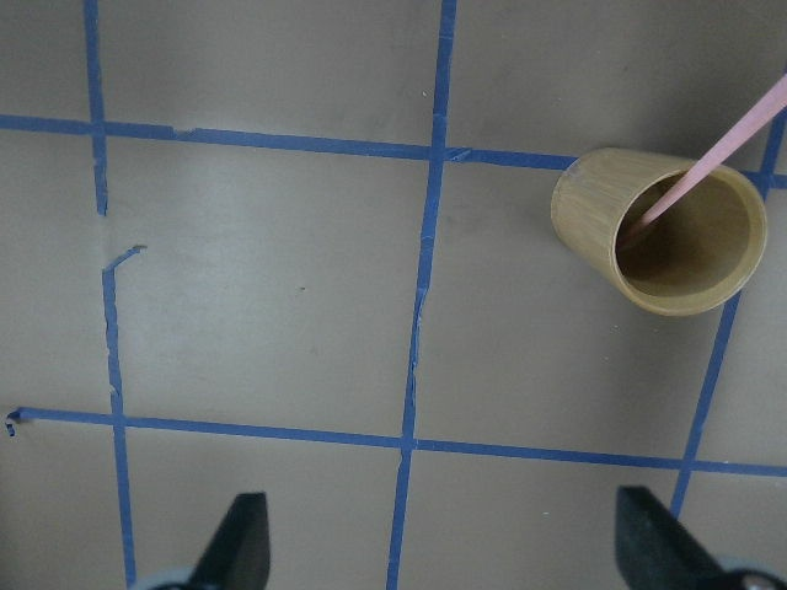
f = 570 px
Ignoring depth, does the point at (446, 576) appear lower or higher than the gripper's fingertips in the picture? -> lower
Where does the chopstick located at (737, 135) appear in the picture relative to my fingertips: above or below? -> above
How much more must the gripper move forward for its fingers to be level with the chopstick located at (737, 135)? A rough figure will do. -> approx. 0.10 m
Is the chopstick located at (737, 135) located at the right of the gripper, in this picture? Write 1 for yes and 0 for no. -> 1
